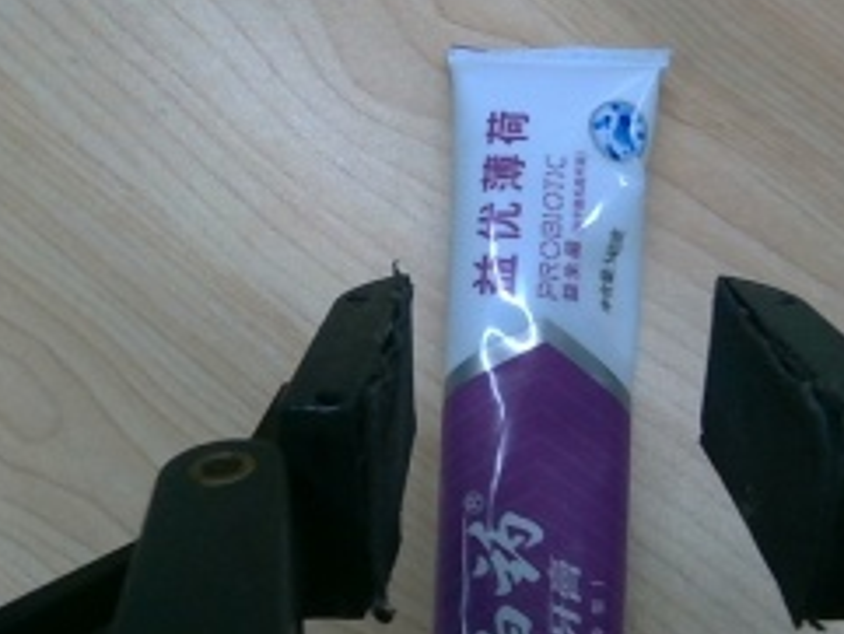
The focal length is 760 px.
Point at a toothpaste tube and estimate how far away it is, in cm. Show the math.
Position in the image: (544, 376)
Opposite edges: (447, 375), (633, 380)
Size in pixels = sqrt((633 - 447)**2 + (380 - 375)**2) = 186 px
Real size ~ 3.5 cm
Depth = focal length * real size / size in pixels = 760 * 3.5 / 186 = 14.3 cm
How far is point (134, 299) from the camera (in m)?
0.16
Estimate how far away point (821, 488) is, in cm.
7.0
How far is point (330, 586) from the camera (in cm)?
7.3
